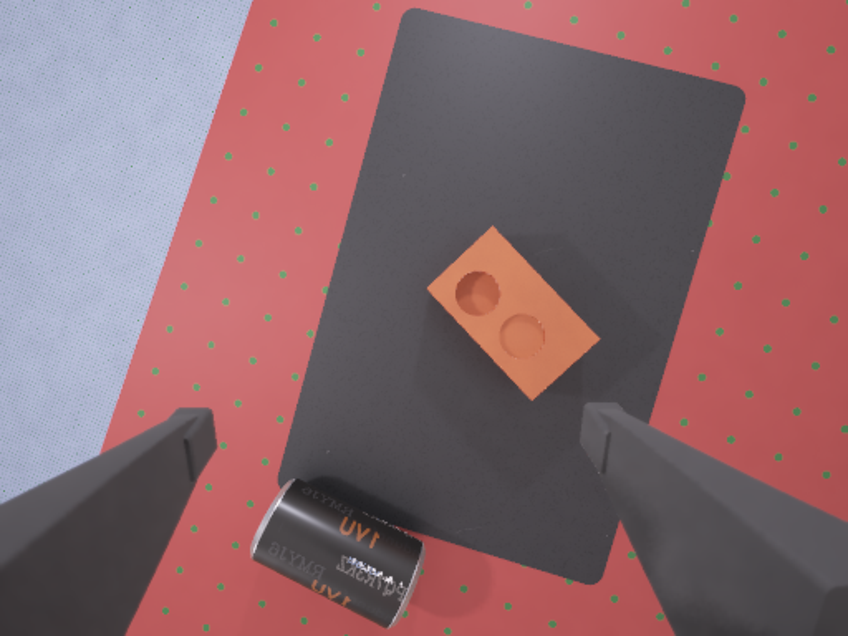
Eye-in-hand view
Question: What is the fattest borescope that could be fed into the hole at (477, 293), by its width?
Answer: 3.3cm

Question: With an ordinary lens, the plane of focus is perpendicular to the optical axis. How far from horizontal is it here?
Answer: 4°

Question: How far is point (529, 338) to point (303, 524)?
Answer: 21.4cm

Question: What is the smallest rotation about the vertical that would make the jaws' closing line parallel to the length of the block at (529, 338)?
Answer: 47°

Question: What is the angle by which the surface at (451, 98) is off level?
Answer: 0°

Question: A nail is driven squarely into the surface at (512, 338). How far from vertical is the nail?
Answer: 0°

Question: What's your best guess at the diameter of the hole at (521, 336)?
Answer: 3.3cm

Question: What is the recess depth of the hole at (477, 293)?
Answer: 1.2cm

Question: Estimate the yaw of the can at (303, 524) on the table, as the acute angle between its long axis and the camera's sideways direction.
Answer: 26°

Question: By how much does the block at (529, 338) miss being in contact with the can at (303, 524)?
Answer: 14.3cm

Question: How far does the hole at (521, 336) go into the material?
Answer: 0.4cm

